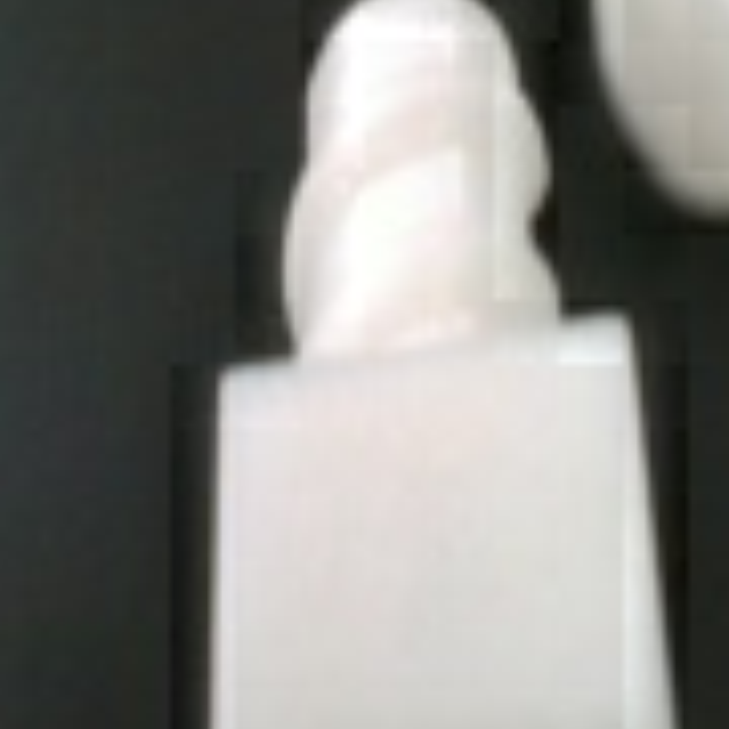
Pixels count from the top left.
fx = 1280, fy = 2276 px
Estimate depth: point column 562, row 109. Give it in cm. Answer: 14.2 cm.
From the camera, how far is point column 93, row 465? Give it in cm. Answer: 13.2 cm.
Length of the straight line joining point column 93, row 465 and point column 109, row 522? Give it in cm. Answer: 0.4 cm.
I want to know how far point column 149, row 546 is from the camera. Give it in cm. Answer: 12.9 cm.
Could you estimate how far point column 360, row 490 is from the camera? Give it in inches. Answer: 3.1 in.
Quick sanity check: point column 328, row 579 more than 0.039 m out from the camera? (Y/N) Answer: Y.
